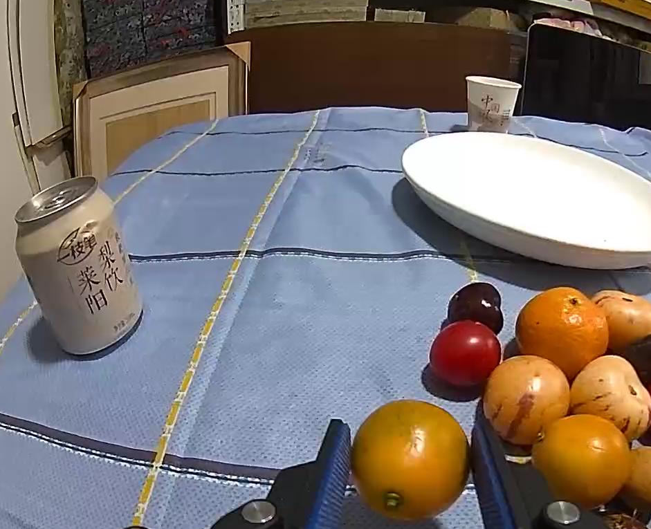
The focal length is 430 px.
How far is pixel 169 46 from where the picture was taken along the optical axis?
4.251ft

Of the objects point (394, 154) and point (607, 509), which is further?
point (394, 154)

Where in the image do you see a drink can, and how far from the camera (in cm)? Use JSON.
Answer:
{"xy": [81, 267], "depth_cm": 19.9}

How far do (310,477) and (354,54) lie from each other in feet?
4.397

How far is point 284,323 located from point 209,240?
0.400 ft

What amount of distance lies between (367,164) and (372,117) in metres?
0.202

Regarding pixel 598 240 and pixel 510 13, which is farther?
pixel 510 13

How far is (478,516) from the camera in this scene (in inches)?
5.16

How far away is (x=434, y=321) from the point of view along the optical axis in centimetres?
22.8

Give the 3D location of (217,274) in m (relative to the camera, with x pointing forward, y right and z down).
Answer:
(0.282, -0.073, 0.005)

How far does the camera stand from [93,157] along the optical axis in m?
1.298

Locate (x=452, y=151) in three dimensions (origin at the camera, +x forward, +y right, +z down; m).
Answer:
(0.402, 0.122, -0.116)

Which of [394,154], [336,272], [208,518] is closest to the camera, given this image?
[208,518]

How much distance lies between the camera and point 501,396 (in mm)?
154

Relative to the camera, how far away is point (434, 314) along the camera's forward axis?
23.3 centimetres

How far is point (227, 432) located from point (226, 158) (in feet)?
1.239

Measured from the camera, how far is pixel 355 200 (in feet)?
1.186

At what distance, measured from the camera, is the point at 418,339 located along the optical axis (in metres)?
0.217
